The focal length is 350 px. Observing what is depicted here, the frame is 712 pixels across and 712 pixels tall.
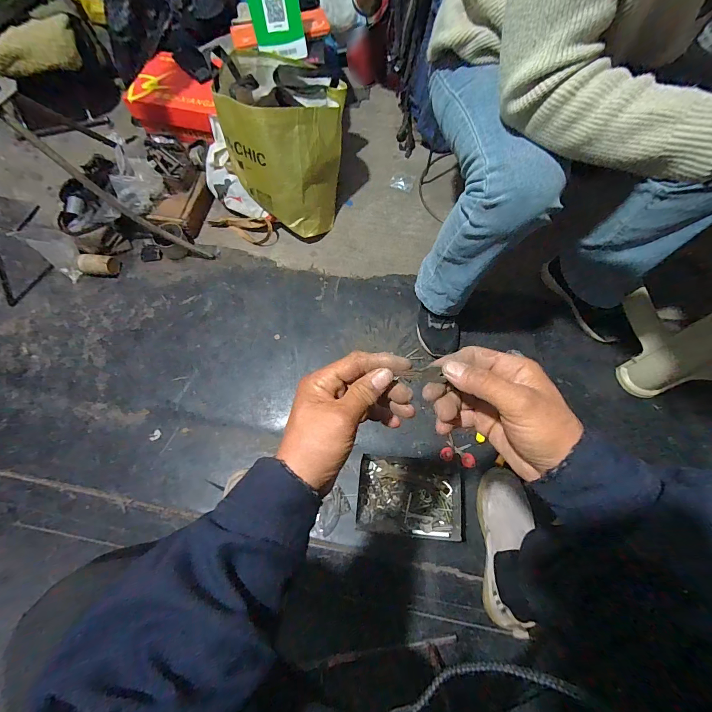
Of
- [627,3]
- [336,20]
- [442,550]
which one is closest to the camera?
[627,3]

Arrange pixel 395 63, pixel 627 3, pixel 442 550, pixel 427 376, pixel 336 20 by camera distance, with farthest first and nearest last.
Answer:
pixel 336 20 > pixel 395 63 > pixel 442 550 > pixel 627 3 > pixel 427 376

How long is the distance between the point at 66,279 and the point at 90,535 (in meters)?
0.550

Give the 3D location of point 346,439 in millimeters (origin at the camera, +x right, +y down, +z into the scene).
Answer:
(-7, 63, 262)

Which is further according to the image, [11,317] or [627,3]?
[11,317]

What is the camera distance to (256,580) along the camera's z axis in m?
0.226

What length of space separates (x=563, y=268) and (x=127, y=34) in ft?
3.989

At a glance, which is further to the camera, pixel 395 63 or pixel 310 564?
pixel 395 63

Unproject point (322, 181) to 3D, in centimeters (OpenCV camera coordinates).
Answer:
(-7.5, -39.4, 78.7)

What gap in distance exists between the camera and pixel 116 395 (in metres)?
0.724

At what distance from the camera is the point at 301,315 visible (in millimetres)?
799

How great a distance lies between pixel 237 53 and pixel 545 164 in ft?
2.234

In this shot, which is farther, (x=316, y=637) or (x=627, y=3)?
(x=316, y=637)

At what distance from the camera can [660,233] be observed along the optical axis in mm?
570

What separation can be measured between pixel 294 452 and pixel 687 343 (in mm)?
738

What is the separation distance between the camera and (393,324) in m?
0.795

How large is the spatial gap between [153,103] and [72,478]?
2.833 ft

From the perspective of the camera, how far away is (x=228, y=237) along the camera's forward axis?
858 mm

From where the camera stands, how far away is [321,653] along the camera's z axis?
558mm

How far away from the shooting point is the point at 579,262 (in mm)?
754

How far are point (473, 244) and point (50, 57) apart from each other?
1.071 m

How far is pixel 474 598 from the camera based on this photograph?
1.983 ft

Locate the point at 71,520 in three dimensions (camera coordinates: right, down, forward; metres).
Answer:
(-0.514, 0.297, 0.632)
